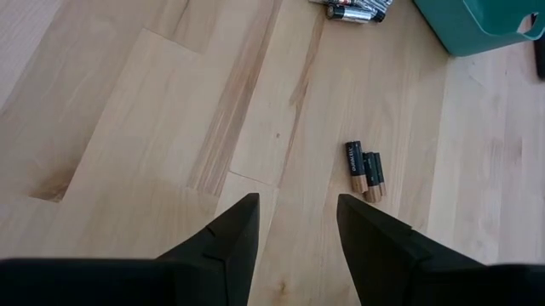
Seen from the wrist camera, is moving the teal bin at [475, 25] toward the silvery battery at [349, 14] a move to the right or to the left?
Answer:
left
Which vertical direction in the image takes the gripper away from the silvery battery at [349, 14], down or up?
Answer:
down
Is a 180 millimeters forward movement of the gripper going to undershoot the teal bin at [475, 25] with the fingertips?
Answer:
Yes.
